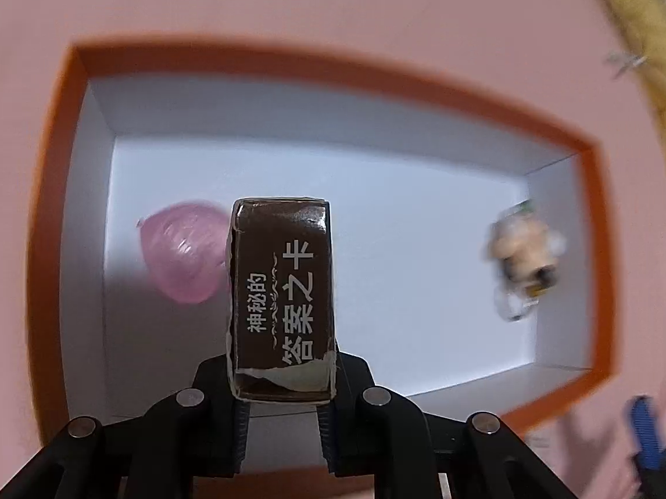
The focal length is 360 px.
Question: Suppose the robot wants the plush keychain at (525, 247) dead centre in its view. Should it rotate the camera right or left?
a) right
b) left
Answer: a

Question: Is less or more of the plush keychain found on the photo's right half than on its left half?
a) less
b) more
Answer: b

